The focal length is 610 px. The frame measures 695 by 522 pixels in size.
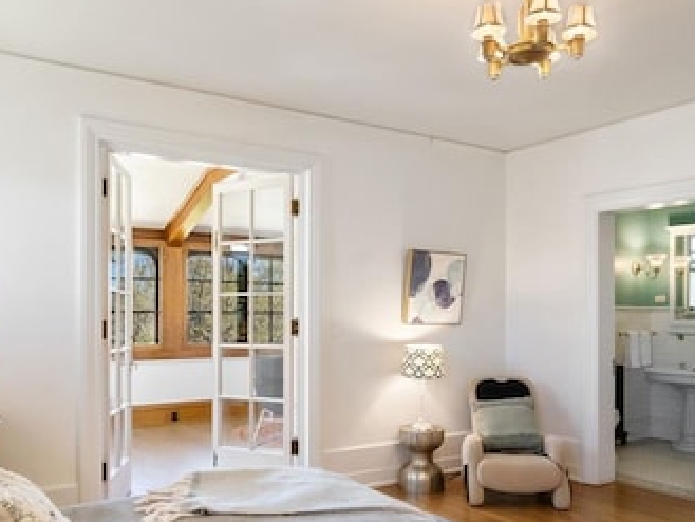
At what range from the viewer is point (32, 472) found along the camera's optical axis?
320cm

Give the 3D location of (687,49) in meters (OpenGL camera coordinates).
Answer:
(1.76, 1.08, -3.44)

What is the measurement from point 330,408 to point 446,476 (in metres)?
1.16

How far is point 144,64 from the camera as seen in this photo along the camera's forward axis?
3.51 meters

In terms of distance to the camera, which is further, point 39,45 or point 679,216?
point 679,216

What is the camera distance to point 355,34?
318cm

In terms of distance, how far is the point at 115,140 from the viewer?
11.9 ft

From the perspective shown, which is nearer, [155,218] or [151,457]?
[151,457]

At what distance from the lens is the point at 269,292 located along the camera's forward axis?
452cm

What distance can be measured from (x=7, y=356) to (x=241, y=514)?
201 cm

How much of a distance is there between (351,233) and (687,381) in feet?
11.7

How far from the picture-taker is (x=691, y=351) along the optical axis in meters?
5.94

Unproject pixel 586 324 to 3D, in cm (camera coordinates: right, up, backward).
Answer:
(178, -50, -470)

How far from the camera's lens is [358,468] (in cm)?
436

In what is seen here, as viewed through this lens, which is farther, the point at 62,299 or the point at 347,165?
the point at 347,165

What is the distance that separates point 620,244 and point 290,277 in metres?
3.65

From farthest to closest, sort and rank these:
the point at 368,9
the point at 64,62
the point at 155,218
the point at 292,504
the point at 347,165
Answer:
the point at 155,218 > the point at 347,165 > the point at 64,62 > the point at 368,9 > the point at 292,504

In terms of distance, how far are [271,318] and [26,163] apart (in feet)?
6.26

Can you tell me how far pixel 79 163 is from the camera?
11.4ft

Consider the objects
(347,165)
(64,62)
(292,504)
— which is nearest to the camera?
(292,504)

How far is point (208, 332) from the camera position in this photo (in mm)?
7797

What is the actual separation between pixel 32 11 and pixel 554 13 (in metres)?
2.28

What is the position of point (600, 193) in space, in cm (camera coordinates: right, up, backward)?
(185, 47, -470)
